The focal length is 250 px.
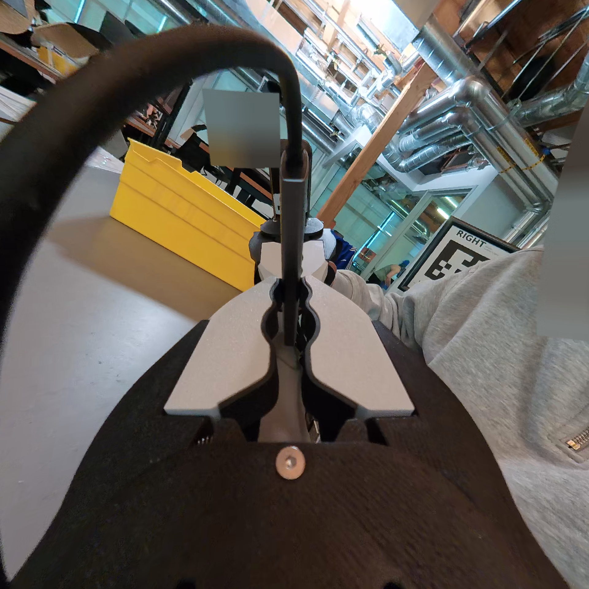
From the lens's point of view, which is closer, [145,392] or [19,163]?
[19,163]

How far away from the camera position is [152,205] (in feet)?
1.087

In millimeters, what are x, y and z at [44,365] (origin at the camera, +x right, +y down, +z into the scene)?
(-135, 38, 134)

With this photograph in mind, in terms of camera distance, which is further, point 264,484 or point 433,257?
point 433,257

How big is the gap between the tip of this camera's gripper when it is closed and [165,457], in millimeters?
104

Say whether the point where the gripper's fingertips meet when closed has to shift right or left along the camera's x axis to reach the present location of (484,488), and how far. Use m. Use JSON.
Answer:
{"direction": "right", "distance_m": 0.040}

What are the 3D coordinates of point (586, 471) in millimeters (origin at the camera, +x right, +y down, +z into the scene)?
(218, 132, 184)

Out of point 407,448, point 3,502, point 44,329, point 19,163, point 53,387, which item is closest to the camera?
point 19,163

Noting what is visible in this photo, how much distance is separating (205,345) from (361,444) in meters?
0.056

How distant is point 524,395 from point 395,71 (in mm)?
3292

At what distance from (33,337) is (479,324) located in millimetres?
414

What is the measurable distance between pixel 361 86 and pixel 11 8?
4.493 metres

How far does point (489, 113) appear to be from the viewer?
2057mm

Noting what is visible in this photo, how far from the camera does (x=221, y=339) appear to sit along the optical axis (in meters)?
0.085

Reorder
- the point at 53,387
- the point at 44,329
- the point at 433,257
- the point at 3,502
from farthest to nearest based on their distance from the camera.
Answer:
the point at 433,257 > the point at 44,329 > the point at 53,387 > the point at 3,502

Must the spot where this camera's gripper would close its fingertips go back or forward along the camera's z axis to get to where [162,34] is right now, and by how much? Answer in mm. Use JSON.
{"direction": "back", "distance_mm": 106}

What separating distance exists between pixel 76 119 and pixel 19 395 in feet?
0.485

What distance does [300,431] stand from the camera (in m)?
0.211

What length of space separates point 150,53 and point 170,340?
0.205 metres

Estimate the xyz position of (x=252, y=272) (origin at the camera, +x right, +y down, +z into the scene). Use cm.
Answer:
(-6.5, -3.5, 38.6)

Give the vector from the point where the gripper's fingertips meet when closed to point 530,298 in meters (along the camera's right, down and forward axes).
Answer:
(0.270, 0.014, 0.137)

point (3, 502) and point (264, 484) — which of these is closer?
point (264, 484)

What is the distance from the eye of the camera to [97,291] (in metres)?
0.204

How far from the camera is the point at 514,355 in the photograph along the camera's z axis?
266mm

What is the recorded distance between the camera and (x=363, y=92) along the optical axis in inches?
140.26

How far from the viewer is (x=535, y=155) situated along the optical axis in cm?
217.8

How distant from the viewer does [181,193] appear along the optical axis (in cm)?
32.7
